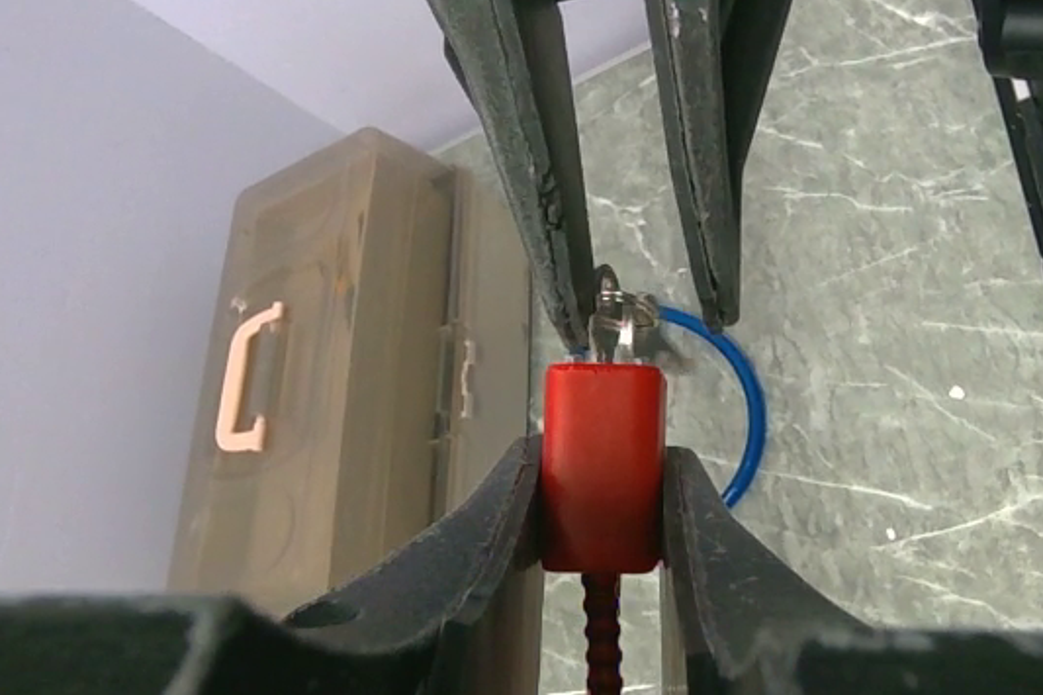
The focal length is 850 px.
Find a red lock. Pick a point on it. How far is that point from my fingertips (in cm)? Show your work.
Where the fingertips would meet: pixel (614, 463), depth ≈ 14.9 cm
Red lock: pixel (601, 406), depth ≈ 12.3 cm
Forward = object depth − fingertip depth = 12.3 − 14.9 = -2.6 cm
Right of the fingertips ≈ -0.1 cm
Down from the fingertips ≈ -1.1 cm
Total distance = √(forward² + right² + down²) = √((-2.6)² + (-0.1)² + (-1.1)²) = 2.8 cm
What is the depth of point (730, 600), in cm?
8.1
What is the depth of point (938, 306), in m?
0.607
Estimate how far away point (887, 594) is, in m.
0.565
